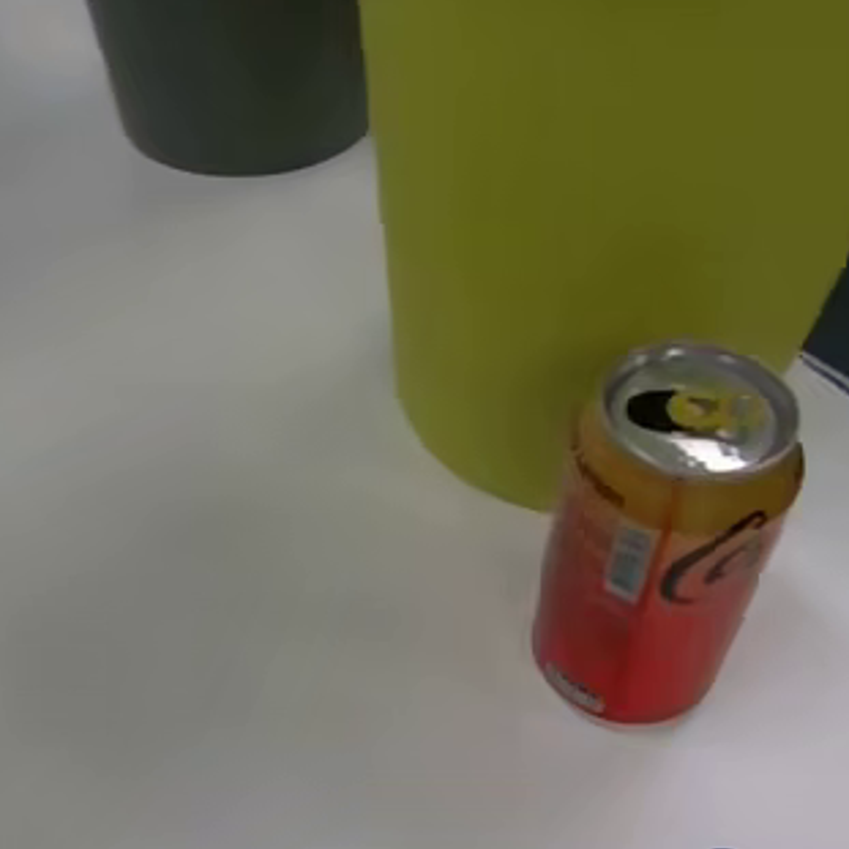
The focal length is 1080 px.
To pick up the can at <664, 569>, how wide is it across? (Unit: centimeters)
I'd say 6 centimeters.
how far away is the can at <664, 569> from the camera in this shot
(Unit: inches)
Maybe 12 inches.
